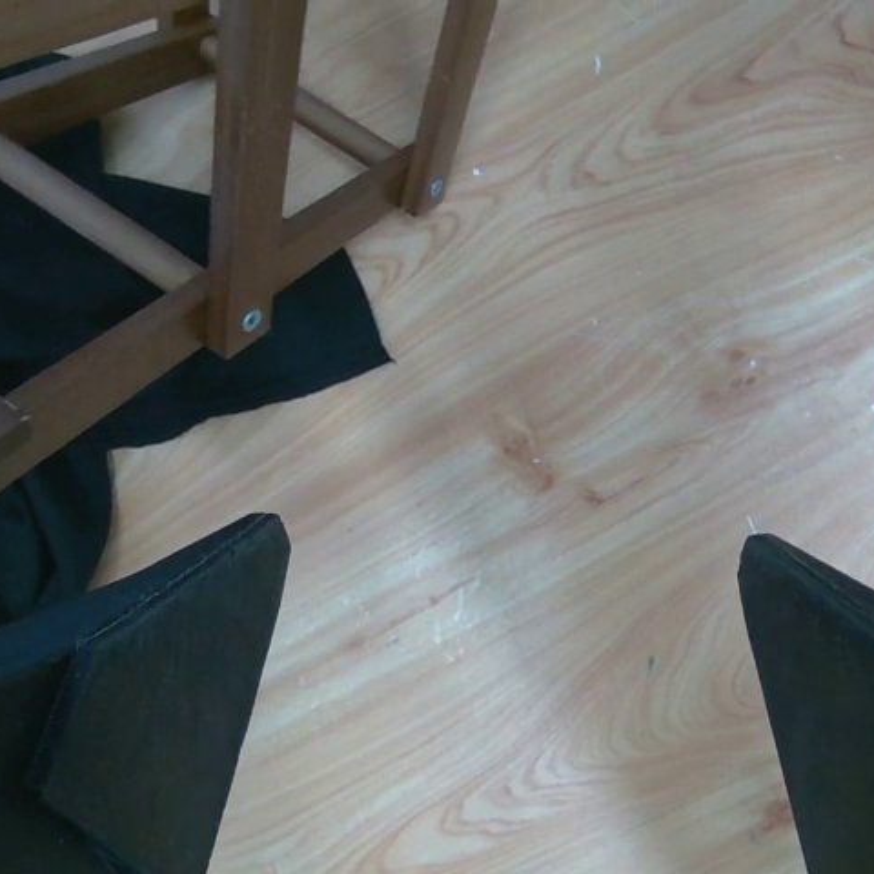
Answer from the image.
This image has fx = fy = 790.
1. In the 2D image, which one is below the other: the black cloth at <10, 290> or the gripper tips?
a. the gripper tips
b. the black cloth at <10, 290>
a. the gripper tips
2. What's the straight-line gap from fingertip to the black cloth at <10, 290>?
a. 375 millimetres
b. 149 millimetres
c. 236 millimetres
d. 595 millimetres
c. 236 millimetres
